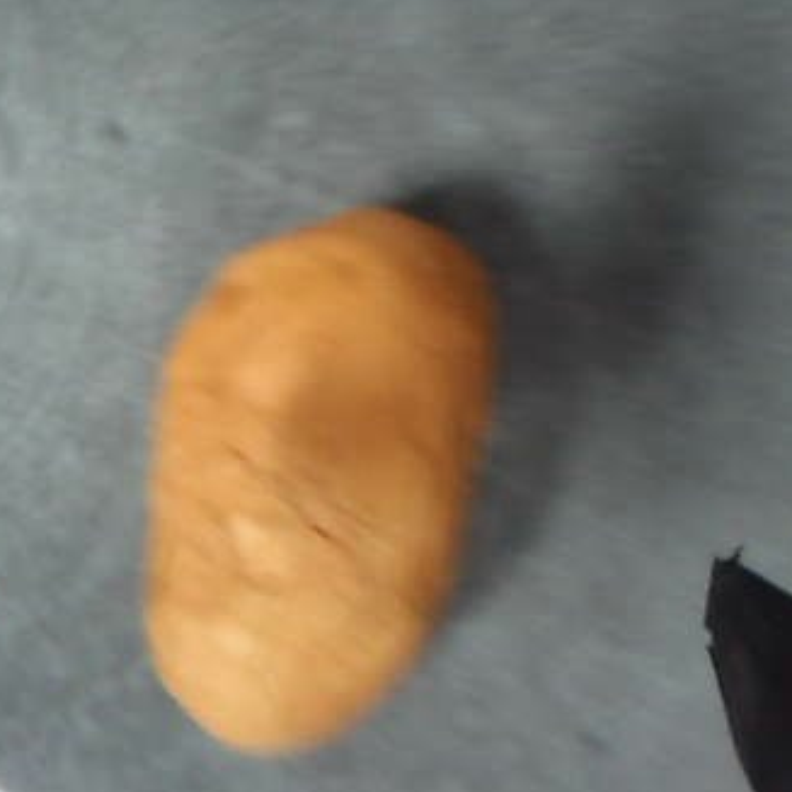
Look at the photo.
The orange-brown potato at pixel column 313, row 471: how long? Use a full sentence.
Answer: The actual length of the orange-brown potato at pixel column 313, row 471 is close to 8.8 cm.
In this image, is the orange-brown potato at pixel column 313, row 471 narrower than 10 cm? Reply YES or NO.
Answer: YES
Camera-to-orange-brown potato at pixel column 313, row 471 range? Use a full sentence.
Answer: The orange-brown potato at pixel column 313, row 471 lies at roughly 16.3 cm from the camera.
